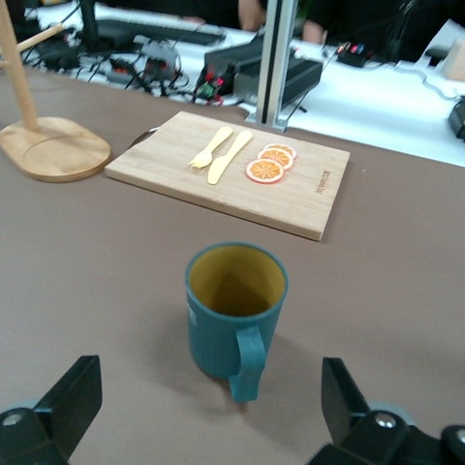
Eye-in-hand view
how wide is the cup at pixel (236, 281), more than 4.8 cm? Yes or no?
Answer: yes
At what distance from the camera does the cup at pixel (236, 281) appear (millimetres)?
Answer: Approximately 339 mm.
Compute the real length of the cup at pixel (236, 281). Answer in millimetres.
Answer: Maybe 119 mm.
